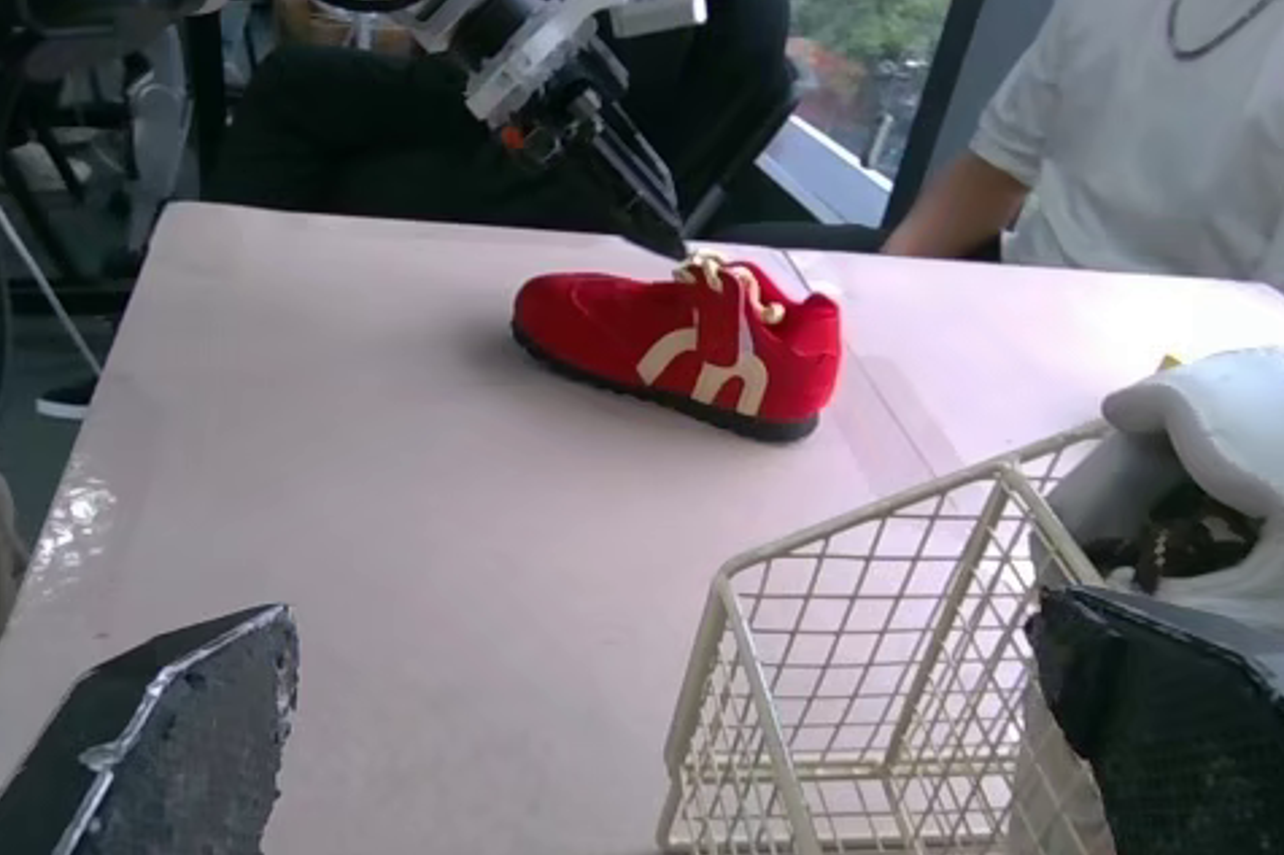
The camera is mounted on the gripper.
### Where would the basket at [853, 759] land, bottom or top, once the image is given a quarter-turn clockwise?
bottom

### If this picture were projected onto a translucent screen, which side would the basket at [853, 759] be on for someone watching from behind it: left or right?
left

